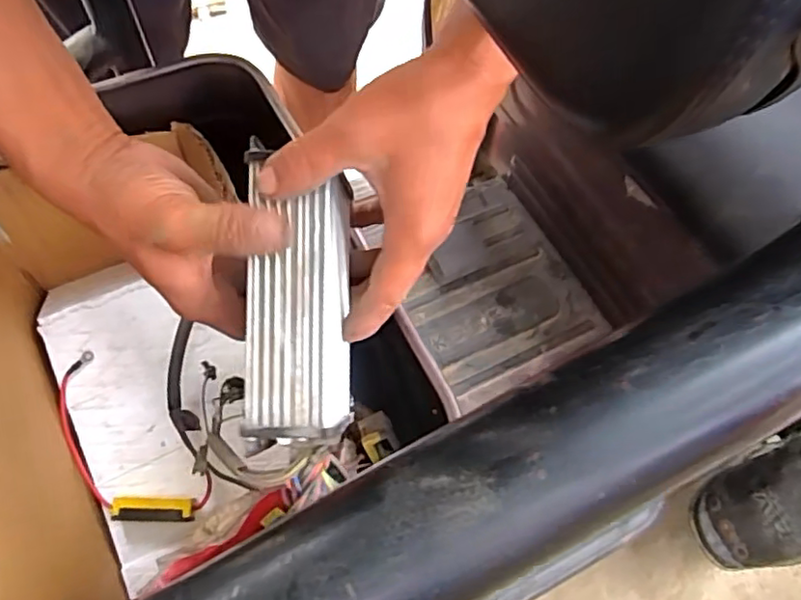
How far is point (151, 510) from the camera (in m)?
0.512
